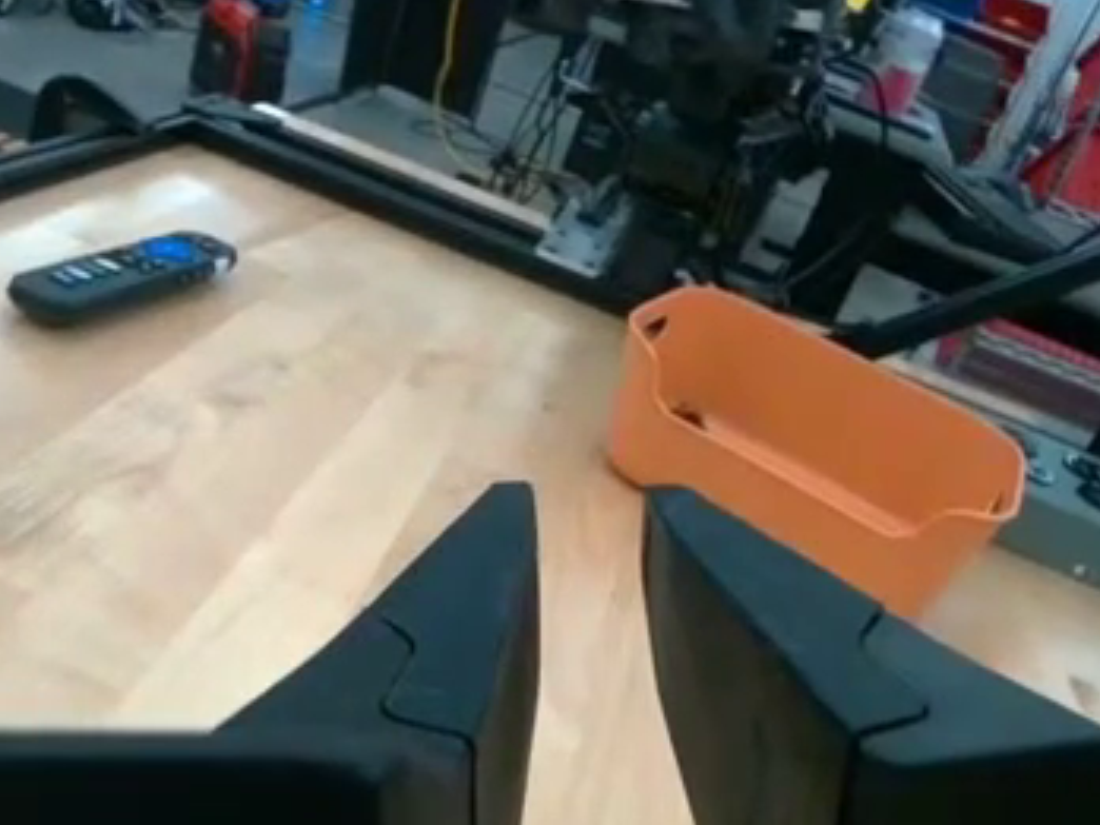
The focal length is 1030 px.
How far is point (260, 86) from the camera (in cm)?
348.4
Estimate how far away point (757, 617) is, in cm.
7.5
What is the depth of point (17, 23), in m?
3.668
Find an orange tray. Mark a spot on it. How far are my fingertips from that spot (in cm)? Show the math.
Where the fingertips would meet: pixel (596, 540), depth ~ 11.0 cm
Orange tray: pixel (769, 425), depth ~ 62.2 cm
Ahead = object depth - fingertip depth = 62.2 - 11.0 = 51.2 cm
Right of the fingertips ~ 15.3 cm
Down from the fingertips ~ 2.0 cm
Distance = sqrt(ahead**2 + right**2 + down**2) = sqrt(51.2**2 + 15.3**2 + 2.0**2) = 53.5 cm
